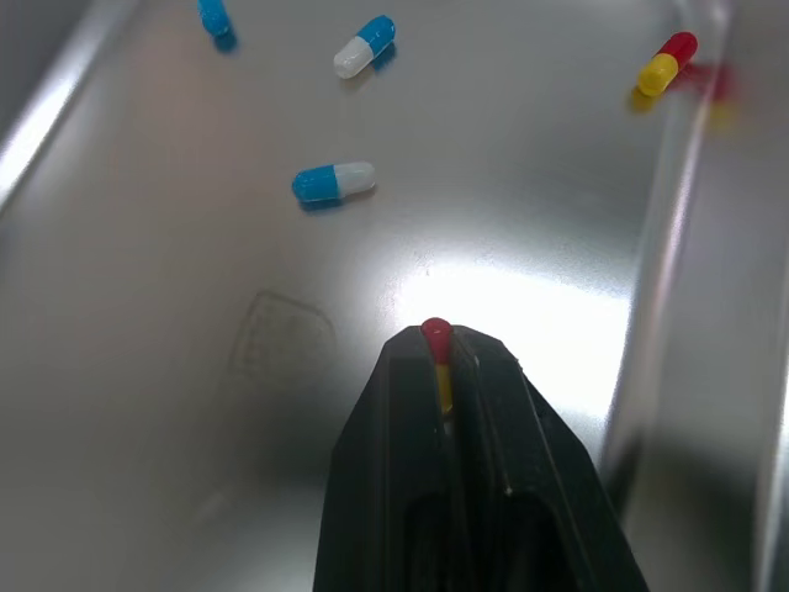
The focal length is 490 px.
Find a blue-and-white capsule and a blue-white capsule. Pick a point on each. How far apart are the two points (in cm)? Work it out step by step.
Blue-and-white capsule: at (217, 24), depth ~ 13.6 cm
Blue-white capsule: at (324, 184), depth ~ 11.7 cm
Difference in the image plane ~ 6.1 cm
Depth difference = 13.6 - 11.7 = 1.9 cm
Straight-line distance = sqrt(difference in the image plane**2 + depth difference**2) = sqrt(6.1**2 + 1.9**2) = 6.4 cm
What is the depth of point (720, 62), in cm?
12.5
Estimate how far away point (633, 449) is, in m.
0.098
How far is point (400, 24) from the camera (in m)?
0.140
